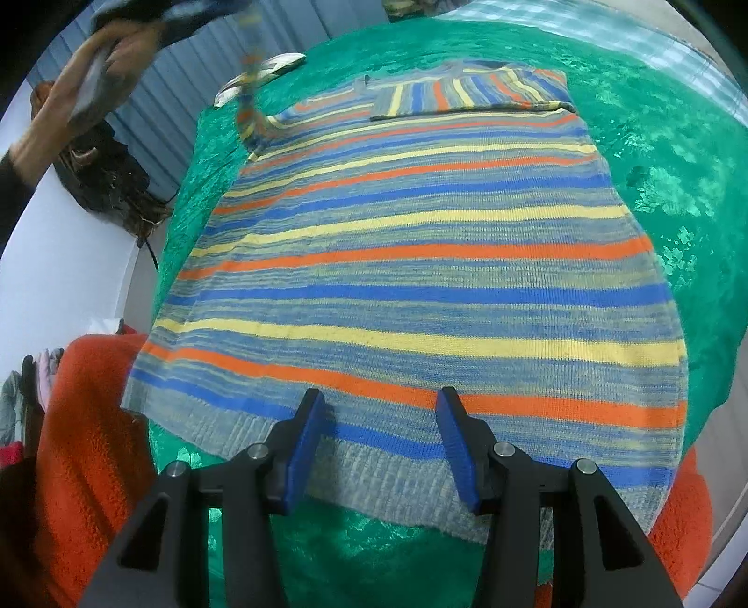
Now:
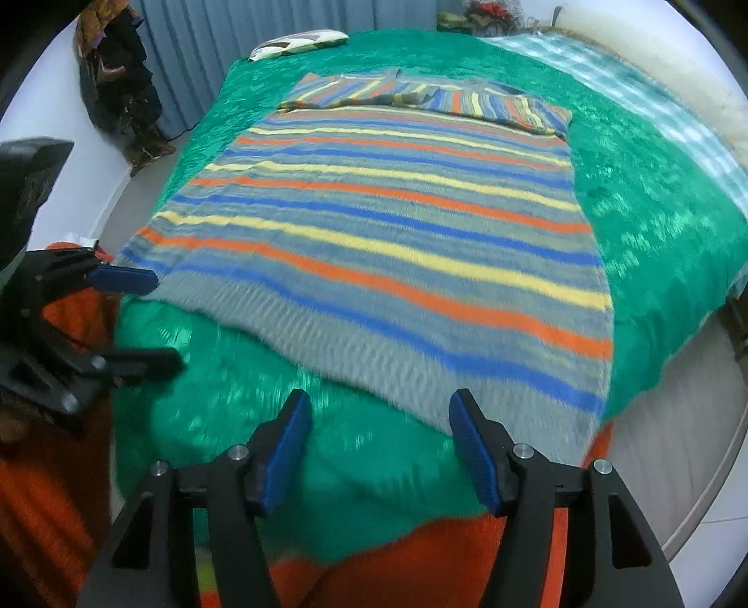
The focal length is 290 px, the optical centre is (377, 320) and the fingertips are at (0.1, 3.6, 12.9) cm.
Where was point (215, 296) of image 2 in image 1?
[231, 435]
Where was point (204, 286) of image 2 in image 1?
[217, 421]
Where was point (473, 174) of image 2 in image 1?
[491, 195]
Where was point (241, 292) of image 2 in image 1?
[260, 429]
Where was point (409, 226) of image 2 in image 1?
[434, 299]
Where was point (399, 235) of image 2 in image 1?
[425, 317]
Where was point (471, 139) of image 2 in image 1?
[472, 141]
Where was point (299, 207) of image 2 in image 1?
[296, 297]
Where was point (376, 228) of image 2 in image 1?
[394, 311]
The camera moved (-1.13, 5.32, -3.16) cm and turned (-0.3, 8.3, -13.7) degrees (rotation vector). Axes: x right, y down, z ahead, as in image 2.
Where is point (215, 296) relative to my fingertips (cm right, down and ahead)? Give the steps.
In image 1: (231, 435)
Lens distortion: too large to triangulate
Depth ~ 15.6 cm
Right of the camera ~ -9.9 cm
Down from the camera ~ -1.5 cm
From the fingertips = (right, down, depth) - fingertips = (-9.9, -1.5, 15.6) - (0.1, 3.6, 12.9) = (-10.0, -5.1, 2.7) cm
Between the fingers? no
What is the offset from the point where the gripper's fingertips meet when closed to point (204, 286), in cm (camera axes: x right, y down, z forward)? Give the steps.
In image 1: (217, 421)
Lens distortion: too large to triangulate
Depth ~ 16.2 cm
Right of the camera ~ -11.2 cm
Down from the camera ~ -2.2 cm
From the fingertips = (right, down, depth) - fingertips = (-11.2, -2.2, 16.2) - (0.1, 3.6, 12.9) = (-11.3, -5.8, 3.3) cm
Between the fingers? no
